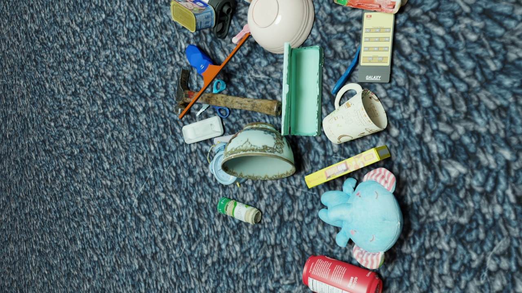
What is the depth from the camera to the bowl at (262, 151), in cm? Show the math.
Edges: (221, 162), (294, 162)
Physical size parallel to the image plane: about 15.6 cm
Apparent size = 294 - 221 = 73 px
Focal length: about 370 px
Distance from the camera = focal length * physical size / apparent size = 370 * 15.6 / 73 = 79.1 cm
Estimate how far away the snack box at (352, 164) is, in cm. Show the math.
Edges: (305, 182), (388, 149)
Physical size parallel to the image plane: about 17.1 cm
Apparent size = sqrt((388 - 305)^2 + (182 - 149)^2) = 89 px
Distance from the camera = focal length * physical size / apparent size = 370 * 17.1 / 89 = 71.1 cm
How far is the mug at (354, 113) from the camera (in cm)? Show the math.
Edges: (322, 128), (384, 108)
Physical size parallel to the image plane: about 12.3 cm
Apparent size = sqrt((384 - 322)^2 + (128 - 108)^2) = 65 px
Distance from the camera = focal length * physical size / apparent size = 370 * 12.3 / 65 = 70.0 cm
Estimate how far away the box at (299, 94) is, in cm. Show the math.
Edges: (303, 47), (301, 135)
Physical size parallel to the image plane: about 18.1 cm
Apparent size = sqrt((303 - 301)^2 + (135 - 47)^2) = 88 px
Distance from the camera = focal length * physical size / apparent size = 370 * 18.1 / 88 = 76.1 cm
